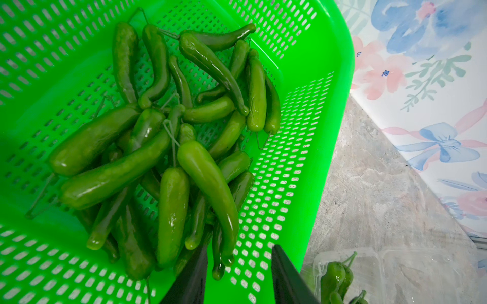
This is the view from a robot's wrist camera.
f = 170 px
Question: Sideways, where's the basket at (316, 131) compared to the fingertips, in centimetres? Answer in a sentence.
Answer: Taken left-right from the claw, the basket at (316, 131) is located 7.7 centimetres to the right.

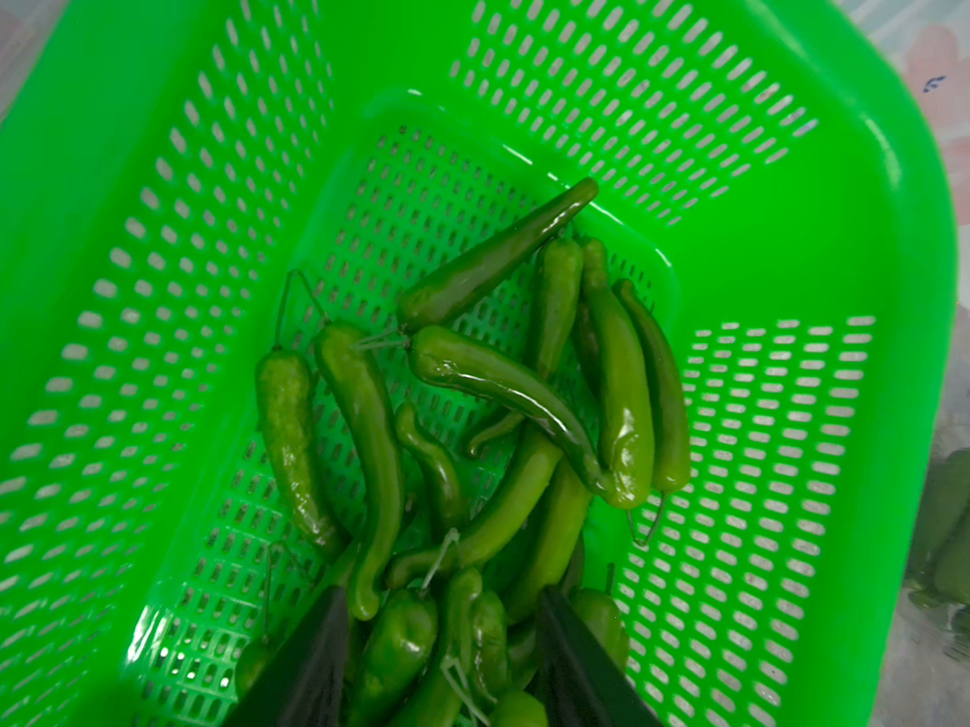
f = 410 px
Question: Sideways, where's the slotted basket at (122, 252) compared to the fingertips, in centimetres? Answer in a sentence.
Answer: Taken left-right from the claw, the slotted basket at (122, 252) is located 7.6 centimetres to the left.

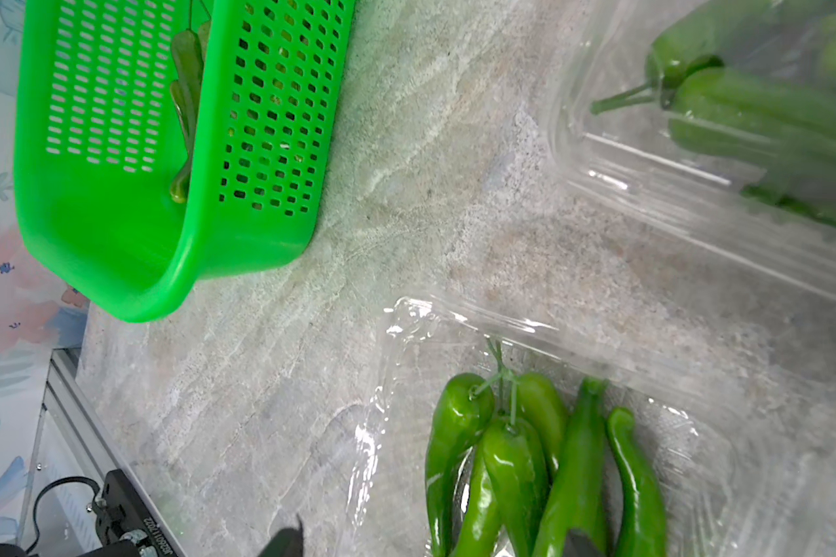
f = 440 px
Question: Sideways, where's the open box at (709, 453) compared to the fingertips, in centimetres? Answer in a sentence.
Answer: Taken left-right from the claw, the open box at (709, 453) is located 10.1 centimetres to the right.

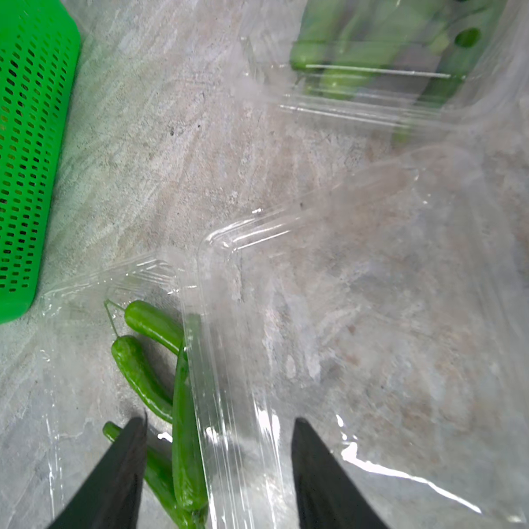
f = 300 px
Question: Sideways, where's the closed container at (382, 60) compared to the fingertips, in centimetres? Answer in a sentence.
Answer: Taken left-right from the claw, the closed container at (382, 60) is located 8.5 centimetres to the right.

